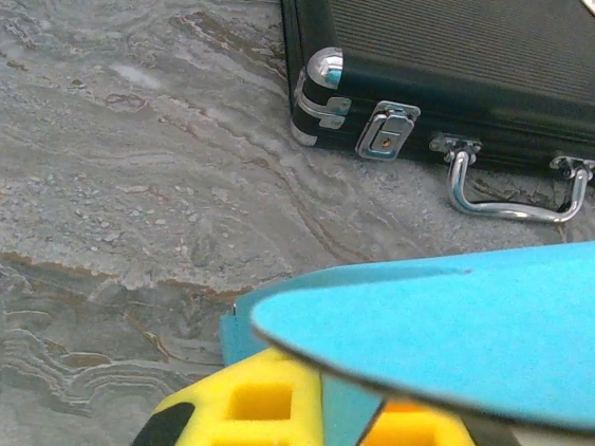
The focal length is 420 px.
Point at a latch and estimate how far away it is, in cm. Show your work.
Pixel: (389, 126)
Endpoints: (373, 158), (401, 103)
Size in the image = sqrt((401 - 373)**2 + (158 - 103)**2) = 62 px
Physical size ~ 3.8 cm
Depth = focal length * physical size / size in the image = 420 * 3.8 / 62 = 25.7 cm
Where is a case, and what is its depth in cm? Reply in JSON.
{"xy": [427, 57], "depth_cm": 24.2}
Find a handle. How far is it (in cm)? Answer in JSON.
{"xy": [462, 158], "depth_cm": 25.2}
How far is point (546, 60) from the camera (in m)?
0.29
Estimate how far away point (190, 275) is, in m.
0.19
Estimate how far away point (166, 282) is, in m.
0.18
